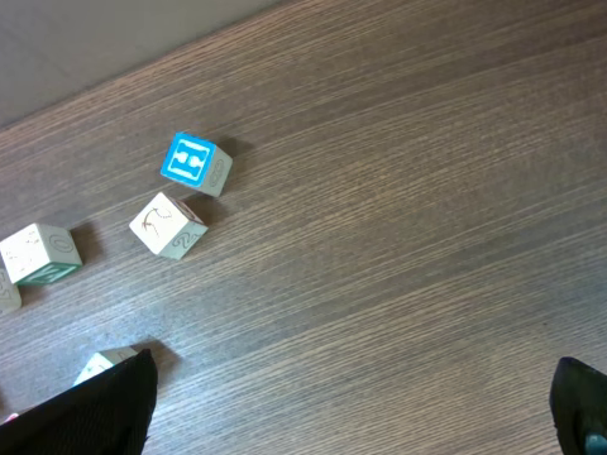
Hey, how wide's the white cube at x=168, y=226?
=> 3.8 cm.
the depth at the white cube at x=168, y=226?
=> 25.9 cm.
